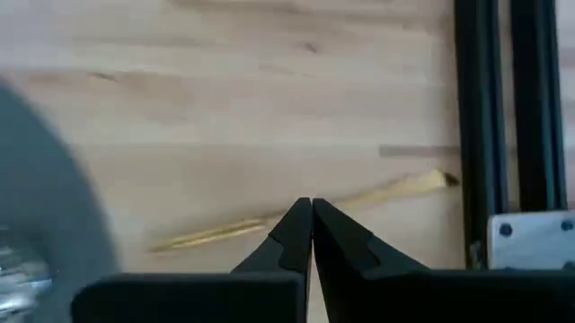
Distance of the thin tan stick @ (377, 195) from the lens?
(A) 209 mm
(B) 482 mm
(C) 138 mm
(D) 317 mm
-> (A)
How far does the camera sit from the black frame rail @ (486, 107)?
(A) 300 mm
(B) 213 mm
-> (B)
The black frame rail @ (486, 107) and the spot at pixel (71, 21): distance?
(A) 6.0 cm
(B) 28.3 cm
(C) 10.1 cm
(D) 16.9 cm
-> (B)
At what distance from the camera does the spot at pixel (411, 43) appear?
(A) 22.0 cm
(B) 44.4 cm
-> (A)
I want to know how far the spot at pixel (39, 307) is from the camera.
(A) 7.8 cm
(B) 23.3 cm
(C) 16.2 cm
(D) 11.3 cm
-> (C)
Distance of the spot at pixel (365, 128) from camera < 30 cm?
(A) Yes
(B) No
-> (A)
